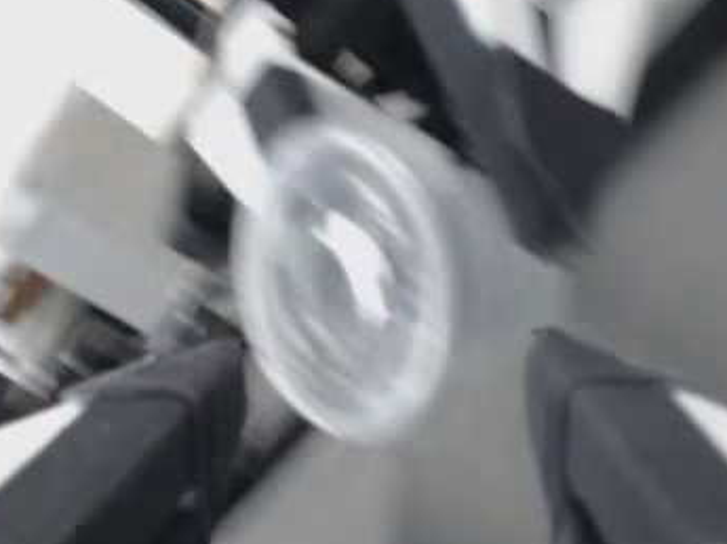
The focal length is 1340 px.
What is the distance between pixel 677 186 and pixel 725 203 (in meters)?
0.046

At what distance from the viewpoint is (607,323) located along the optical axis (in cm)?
52.8

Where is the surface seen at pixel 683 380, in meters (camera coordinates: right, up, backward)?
(0.108, -0.037, -0.453)

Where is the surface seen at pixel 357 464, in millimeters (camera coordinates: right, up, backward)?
(-3, -97, -674)

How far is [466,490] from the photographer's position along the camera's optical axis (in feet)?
1.825

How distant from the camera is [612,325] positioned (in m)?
0.523

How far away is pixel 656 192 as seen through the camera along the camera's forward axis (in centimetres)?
55.7

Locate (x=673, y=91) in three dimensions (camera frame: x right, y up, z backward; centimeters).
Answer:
(13.6, 7.9, -59.9)

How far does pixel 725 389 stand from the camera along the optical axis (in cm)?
42.8

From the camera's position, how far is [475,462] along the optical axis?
56.5 centimetres

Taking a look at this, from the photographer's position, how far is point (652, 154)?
583mm

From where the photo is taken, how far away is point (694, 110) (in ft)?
1.870

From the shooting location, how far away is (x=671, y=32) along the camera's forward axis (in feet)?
1.993
